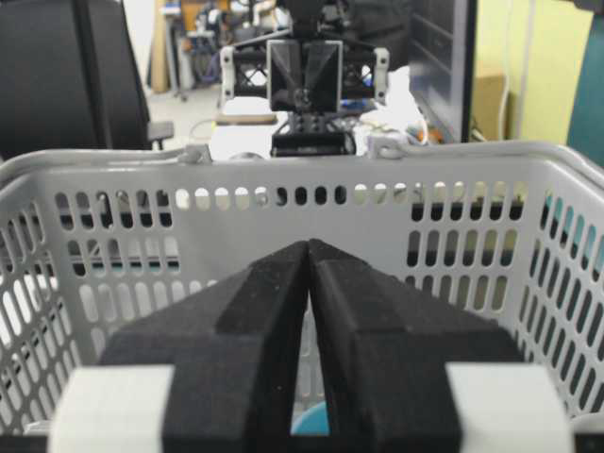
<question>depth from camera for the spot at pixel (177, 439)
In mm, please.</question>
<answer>78</answer>
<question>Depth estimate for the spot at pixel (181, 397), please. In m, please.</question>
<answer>0.079</answer>
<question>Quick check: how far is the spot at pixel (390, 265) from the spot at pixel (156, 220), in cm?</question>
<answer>15.9</answer>
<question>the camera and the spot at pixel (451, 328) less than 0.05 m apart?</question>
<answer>no</answer>
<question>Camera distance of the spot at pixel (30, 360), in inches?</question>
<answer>14.0</answer>
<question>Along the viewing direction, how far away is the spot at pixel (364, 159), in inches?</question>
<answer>15.0</answer>
